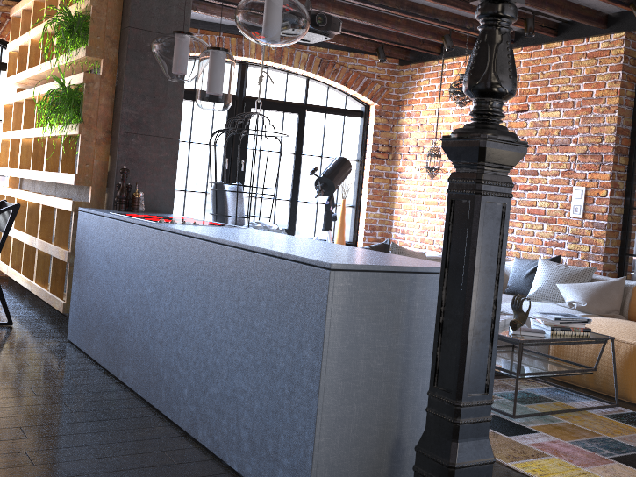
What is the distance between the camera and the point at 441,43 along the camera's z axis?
25.7ft

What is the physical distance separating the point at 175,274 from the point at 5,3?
5235 mm

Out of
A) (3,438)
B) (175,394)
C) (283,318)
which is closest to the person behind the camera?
(283,318)

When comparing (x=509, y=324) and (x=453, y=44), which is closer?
(x=509, y=324)

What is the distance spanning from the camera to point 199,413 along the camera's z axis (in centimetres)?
320

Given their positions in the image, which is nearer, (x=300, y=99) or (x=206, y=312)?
(x=206, y=312)

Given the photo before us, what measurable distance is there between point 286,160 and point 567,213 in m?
40.0

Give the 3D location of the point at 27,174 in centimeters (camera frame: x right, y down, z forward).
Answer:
(-229, -51, 626)

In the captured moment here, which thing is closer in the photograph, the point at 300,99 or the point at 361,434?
the point at 361,434

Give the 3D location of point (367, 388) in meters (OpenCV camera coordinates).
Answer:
(0.16, 0.49, 2.54)

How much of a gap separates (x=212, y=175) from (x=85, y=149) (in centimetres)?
4094

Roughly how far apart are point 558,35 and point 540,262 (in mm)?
2022

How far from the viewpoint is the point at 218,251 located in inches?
123

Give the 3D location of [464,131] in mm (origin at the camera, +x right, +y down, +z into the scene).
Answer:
(439, -322, 2304)

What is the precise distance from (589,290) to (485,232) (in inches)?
137

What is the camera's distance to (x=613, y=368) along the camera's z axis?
14.3ft

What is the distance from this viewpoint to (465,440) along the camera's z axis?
2.34 meters

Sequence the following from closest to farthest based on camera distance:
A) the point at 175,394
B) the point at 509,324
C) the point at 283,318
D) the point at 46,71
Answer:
the point at 283,318
the point at 175,394
the point at 509,324
the point at 46,71

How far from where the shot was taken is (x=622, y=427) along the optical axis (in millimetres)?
3960

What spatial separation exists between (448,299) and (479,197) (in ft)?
1.09

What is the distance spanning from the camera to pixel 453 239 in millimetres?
2374

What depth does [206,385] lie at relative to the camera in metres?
3.16

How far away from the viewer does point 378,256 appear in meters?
2.93
